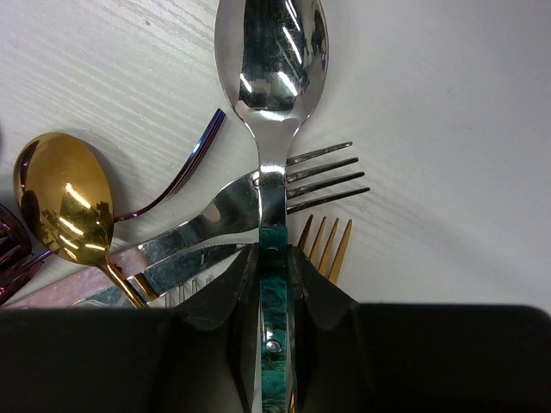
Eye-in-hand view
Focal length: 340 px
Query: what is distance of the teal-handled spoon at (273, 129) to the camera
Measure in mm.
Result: 136
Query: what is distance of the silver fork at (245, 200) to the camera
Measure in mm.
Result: 147
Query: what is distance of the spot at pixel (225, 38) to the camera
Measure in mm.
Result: 127
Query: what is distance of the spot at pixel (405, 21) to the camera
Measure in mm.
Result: 140
